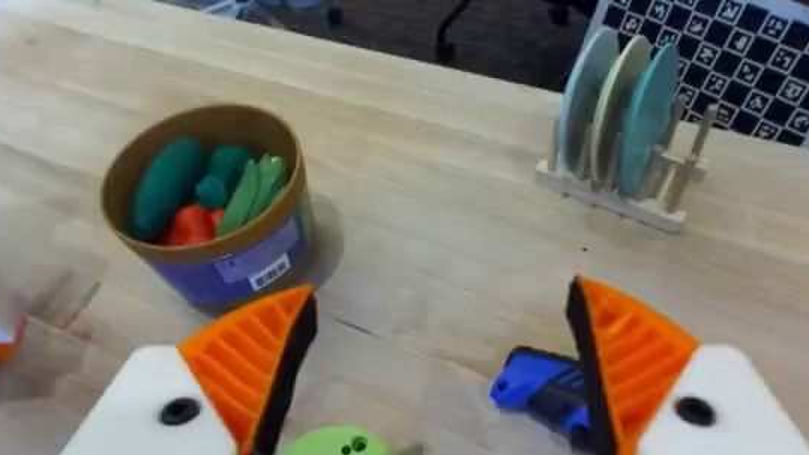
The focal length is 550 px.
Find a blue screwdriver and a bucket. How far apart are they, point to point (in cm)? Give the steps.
Blue screwdriver: pixel (545, 386), depth: about 34.3 cm
Bucket: pixel (213, 203), depth: about 40.9 cm
Gap in the image plane: about 26.2 cm
Depth gap = 40.9 - 34.3 = 6.6 cm
Distance = sqrt(gap in the image plane^2 + depth gap^2) = sqrt(26.2^2 + 6.6^2) = 27.0 cm
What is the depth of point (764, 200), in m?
0.461
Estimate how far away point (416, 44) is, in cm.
202.9
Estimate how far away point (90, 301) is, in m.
0.442
